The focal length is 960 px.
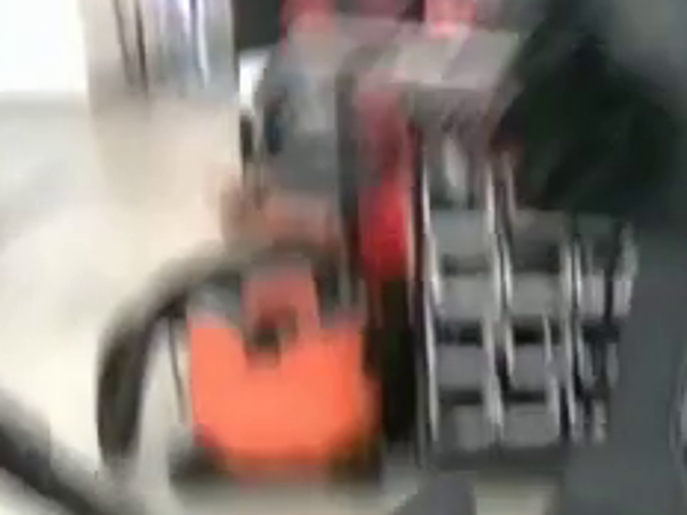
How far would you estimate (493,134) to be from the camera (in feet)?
0.623

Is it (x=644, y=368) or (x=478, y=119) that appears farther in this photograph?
(x=644, y=368)

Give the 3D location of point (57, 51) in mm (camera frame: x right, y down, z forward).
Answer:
(-1404, -1028, 5344)

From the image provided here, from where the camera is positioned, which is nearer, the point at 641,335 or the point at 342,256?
the point at 641,335

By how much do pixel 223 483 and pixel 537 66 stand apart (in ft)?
7.160

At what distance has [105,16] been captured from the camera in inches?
209.23

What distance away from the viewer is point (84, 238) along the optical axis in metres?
3.927

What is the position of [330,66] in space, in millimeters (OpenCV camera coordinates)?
(-2, -41, 215)

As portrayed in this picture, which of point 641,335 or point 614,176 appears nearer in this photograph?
point 614,176

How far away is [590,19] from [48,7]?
17.819 ft

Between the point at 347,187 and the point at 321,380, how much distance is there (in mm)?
1909

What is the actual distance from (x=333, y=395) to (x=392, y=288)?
0.898ft

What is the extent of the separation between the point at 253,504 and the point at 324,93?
2060 millimetres

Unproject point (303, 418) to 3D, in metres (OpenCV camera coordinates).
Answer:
(-0.080, 0.354, 2.129)

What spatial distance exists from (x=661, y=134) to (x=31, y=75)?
5.537 meters

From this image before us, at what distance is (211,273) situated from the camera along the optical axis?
226.4 centimetres

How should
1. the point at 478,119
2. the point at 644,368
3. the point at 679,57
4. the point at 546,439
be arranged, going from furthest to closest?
the point at 546,439 > the point at 644,368 > the point at 478,119 > the point at 679,57

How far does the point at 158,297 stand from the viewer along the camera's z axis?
2310 millimetres

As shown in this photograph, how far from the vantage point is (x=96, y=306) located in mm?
3283

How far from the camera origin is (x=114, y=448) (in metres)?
2.323

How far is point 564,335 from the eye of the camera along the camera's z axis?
1.966 metres

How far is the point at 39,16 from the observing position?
5299 millimetres

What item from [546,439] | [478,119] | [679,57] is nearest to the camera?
[679,57]
